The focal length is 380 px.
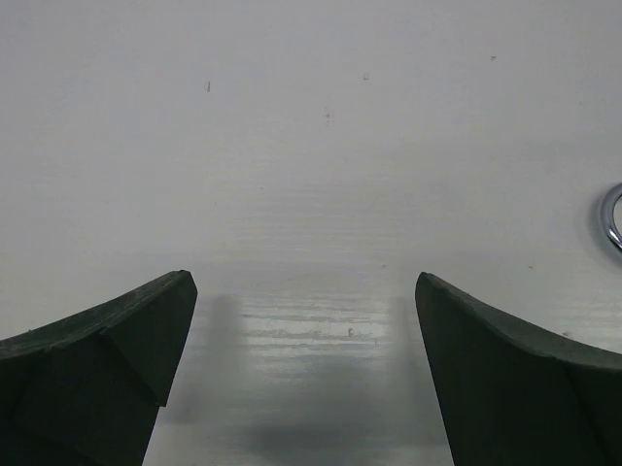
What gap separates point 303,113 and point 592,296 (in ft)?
0.555

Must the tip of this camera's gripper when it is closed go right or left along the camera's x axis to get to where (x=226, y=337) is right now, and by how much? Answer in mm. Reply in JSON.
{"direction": "left", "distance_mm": 36}

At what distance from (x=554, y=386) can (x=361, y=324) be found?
11.2cm

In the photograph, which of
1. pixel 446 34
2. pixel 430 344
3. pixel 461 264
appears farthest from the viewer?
pixel 446 34

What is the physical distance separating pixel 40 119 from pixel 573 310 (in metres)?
0.298

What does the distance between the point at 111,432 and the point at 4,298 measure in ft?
0.447

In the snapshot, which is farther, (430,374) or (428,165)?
(428,165)

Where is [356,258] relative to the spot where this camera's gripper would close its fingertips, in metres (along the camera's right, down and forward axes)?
(0.024, -0.006, 0.033)

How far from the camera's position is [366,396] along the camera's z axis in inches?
6.38

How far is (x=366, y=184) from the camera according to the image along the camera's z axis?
196mm

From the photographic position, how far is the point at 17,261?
0.620 feet

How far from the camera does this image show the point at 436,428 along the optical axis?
157mm

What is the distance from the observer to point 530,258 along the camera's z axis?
179 millimetres

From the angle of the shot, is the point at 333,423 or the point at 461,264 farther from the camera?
the point at 461,264

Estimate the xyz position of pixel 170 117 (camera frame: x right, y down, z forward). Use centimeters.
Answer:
(-8.2, -6.7, 21.5)

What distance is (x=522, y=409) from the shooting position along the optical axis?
72 millimetres

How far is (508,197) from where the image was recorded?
0.624ft

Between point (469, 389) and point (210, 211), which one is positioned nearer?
point (469, 389)

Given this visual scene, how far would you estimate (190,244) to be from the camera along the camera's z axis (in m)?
0.188

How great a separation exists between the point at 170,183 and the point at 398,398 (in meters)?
0.154

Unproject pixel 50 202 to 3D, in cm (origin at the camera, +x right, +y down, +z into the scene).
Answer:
(-14.1, -1.8, 19.9)

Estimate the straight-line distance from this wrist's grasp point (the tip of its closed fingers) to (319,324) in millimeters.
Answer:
34

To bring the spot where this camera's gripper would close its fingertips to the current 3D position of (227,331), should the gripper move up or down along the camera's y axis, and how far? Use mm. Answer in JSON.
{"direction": "down", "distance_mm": 27}

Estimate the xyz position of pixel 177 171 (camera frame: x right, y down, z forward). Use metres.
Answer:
(-0.074, -0.035, 0.203)

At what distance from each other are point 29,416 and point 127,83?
209mm

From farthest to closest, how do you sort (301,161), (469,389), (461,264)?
(301,161), (461,264), (469,389)

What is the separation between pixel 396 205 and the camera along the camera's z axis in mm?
191
